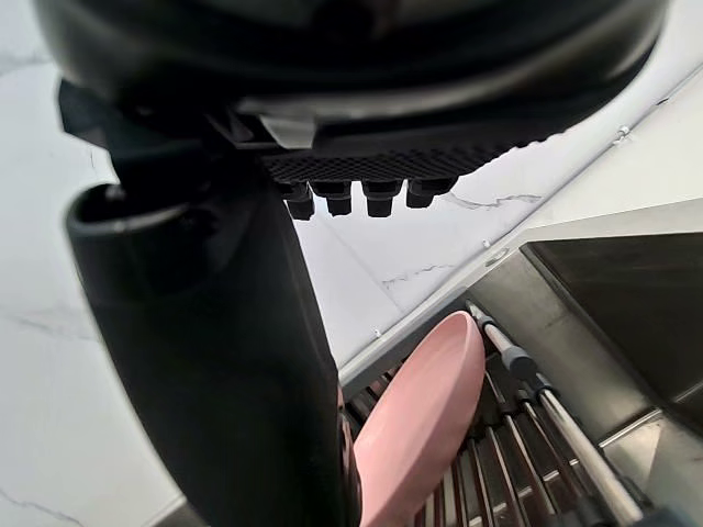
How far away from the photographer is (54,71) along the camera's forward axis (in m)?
0.531

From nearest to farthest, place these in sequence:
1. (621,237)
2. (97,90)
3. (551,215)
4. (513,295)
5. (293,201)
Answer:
(97,90) → (293,201) → (621,237) → (513,295) → (551,215)

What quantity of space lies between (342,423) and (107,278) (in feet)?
0.189

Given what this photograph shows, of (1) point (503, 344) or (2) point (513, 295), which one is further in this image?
(2) point (513, 295)

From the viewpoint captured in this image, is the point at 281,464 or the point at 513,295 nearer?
the point at 281,464

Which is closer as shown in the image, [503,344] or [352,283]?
[503,344]

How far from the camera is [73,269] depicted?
558mm

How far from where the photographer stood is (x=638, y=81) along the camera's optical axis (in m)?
0.419

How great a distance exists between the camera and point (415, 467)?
0.512ft

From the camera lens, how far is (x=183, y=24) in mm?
41

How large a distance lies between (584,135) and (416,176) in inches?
18.73

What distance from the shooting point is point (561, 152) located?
1.446 feet

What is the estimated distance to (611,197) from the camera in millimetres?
385

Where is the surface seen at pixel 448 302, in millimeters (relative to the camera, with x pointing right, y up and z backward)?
(93, -36, -333)

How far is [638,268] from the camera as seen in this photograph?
181mm

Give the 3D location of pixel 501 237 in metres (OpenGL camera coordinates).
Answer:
(0.201, 0.040, -0.458)

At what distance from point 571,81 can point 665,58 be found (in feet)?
1.840

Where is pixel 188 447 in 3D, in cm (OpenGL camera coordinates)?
(-2.8, -3.0, -5.5)

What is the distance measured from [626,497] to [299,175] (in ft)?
0.532

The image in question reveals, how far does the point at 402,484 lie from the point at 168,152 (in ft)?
0.545

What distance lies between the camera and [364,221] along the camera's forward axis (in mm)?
491

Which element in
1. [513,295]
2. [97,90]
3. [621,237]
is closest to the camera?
[97,90]

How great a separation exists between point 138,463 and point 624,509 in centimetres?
71.6
